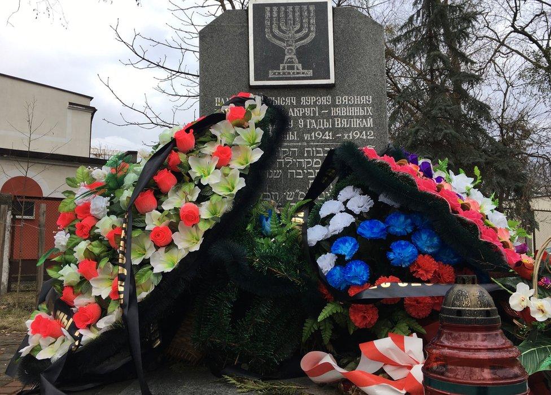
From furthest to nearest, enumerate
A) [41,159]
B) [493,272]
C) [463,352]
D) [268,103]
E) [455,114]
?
[41,159]
[455,114]
[268,103]
[493,272]
[463,352]

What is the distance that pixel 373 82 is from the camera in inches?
149

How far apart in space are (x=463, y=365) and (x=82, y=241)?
1.75m

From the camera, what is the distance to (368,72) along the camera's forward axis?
12.4ft

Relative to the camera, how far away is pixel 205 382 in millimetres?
1891

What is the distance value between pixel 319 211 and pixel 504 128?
33.3 ft

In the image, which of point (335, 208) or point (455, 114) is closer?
point (335, 208)

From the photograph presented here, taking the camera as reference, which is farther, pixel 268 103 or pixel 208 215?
pixel 268 103

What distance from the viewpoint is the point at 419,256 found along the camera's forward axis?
187 centimetres

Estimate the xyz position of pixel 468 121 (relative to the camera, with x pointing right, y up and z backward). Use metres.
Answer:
(3.63, 1.43, -8.85)

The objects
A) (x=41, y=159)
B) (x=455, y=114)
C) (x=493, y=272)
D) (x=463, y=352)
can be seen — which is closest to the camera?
(x=463, y=352)

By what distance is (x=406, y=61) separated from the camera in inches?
395

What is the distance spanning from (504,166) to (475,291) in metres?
8.05

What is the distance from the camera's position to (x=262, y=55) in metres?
3.77

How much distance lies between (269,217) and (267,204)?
0.60ft

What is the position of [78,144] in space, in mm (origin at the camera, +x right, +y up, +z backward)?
(-7573, 2021, -18172)

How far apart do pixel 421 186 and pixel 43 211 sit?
6546mm

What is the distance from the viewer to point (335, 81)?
3777 mm

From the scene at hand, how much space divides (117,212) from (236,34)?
2.14 meters

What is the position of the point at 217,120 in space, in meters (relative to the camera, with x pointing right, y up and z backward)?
(-0.29, 0.39, -2.37)

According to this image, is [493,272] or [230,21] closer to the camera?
[493,272]

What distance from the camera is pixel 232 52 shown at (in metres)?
3.80

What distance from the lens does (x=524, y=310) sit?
159 centimetres
